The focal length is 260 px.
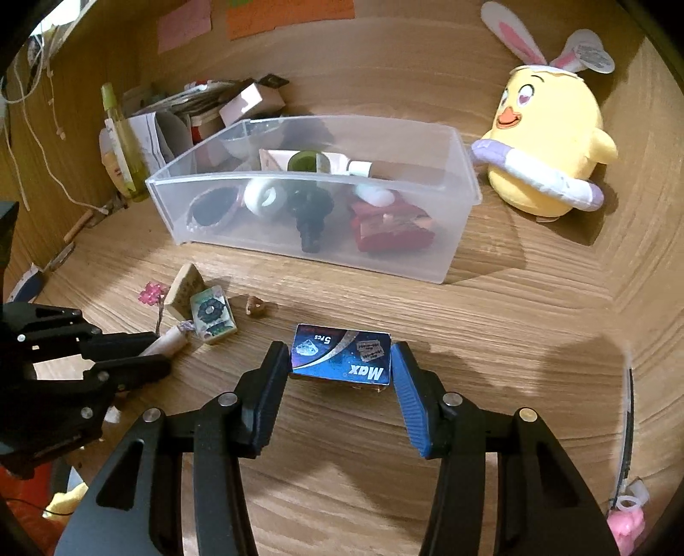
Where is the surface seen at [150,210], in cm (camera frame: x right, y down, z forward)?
(-27.1, -10.7, 30.2)

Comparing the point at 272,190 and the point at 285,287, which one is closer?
the point at 272,190

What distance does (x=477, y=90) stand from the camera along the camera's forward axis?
24.3cm

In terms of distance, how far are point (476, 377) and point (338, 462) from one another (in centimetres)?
9.0

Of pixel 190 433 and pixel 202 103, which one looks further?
pixel 202 103

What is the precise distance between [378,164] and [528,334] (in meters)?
0.228

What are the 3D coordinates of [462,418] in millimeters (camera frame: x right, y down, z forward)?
(38, 41, 67)

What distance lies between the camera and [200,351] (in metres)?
0.154

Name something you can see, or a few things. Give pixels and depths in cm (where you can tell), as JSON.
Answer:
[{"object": "yellow plush chick", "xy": [552, 150]}, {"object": "table", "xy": [535, 308], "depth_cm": 15.7}, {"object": "clear plastic bin", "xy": [464, 171]}, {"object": "yellow-green bottle", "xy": [124, 146]}]

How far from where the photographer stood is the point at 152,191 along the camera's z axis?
0.597ft

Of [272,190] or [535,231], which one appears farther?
[535,231]

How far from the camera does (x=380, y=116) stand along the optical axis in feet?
1.054

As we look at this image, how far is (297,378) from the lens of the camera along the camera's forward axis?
120mm

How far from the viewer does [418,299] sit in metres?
0.172

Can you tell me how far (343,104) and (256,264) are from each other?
283 mm

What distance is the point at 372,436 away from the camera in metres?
0.116

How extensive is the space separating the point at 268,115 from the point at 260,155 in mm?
96

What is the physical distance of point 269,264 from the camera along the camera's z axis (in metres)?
0.204
